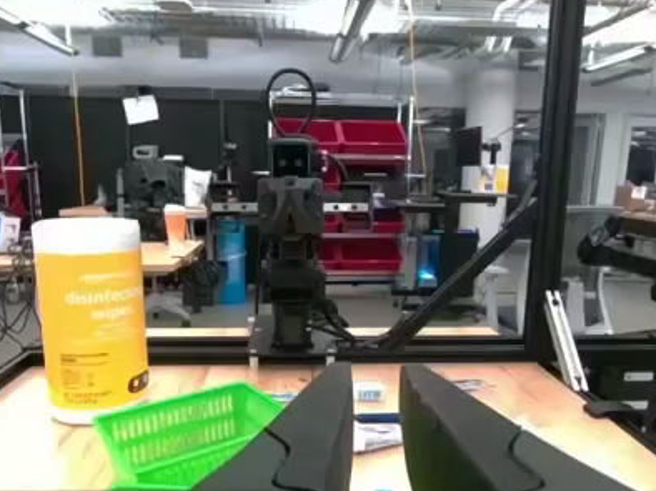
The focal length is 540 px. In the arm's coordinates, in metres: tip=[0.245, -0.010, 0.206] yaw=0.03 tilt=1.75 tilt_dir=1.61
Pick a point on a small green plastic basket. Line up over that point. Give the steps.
Small green plastic basket: pixel (175, 436)
Going straight down, the gripper lands: below the image
Gap right in the image ≈ -0.143 m
Gap up in the image ≈ 0.342 m
Image right, in the arm's axes = (cos(yaw), sin(yaw)) = (cos(0.03), sin(0.03)) = (1.000, 0.030)
Image up, in the arm's axes = (-sin(yaw), cos(yaw)) = (-0.030, 1.000)
Move = gap right · image right + gap up · image up = -0.143 · (1.000, 0.030) + 0.342 · (-0.030, 1.000) = (-0.153, 0.338) m
Target = tip + move = (0.245, -0.010) + (-0.153, 0.338) = (0.092, 0.328) m
Distance to move = √((-0.153)² + 0.338²) = 0.371 m
Already lined up (within 0.02 m)? 0.371 ≥ 0.02, so no
